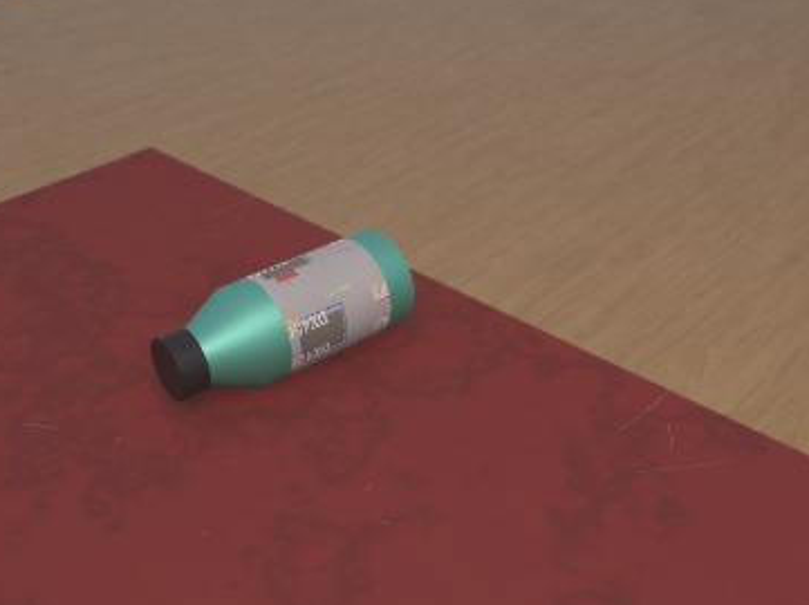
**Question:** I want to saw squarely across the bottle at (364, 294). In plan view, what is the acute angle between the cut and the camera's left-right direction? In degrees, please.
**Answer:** roughly 50 deg

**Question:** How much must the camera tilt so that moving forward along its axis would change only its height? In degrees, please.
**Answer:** roughly 57 deg

